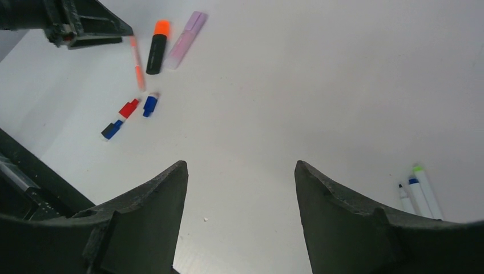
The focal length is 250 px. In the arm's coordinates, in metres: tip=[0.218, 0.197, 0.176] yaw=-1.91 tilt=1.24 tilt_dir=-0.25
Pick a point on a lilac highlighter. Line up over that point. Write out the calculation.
Lilac highlighter: at (197, 20)
Spot straight below the gripper: (275, 195)
Gap right in the image ≈ -0.122 m
Gap up in the image ≈ 0.296 m
Image right, in the arm's axes = (cos(yaw), sin(yaw)) = (cos(-1.91), sin(-1.91)) = (-0.333, -0.943)
Image up, in the arm's axes = (-sin(yaw), cos(yaw)) = (0.943, -0.333)
Move = gap right × image right + gap up × image up = -0.122 × (-0.333, -0.943) + 0.296 × (0.943, -0.333) = (0.320, 0.016) m
Target = tip + move = (0.218, 0.197) + (0.320, 0.016) = (0.538, 0.213) m
Distance to move = √(0.320² + 0.016²) = 0.320 m
Lined up before the move (within 0.02 m)? 0.320 ≥ 0.02, so no
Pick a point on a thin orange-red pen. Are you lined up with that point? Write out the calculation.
Thin orange-red pen: at (140, 77)
Spot straight below the gripper: (275, 195)
Gap right in the image ≈ -0.225 m
Gap up in the image ≈ 0.204 m
Image right, in the arm's axes = (cos(yaw), sin(yaw)) = (cos(-1.91), sin(-1.91)) = (-0.333, -0.943)
Image up, in the arm's axes = (-sin(yaw), cos(yaw)) = (0.943, -0.333)
Move = gap right × image right + gap up × image up = -0.225 × (-0.333, -0.943) + 0.204 × (0.943, -0.333) = (0.267, 0.144) m
Target = tip + move = (0.218, 0.197) + (0.267, 0.144) = (0.485, 0.341) m
Distance to move = √(0.267² + 0.144²) = 0.303 m
Lined up (within 0.02 m)? 0.303 ≥ 0.02, so no
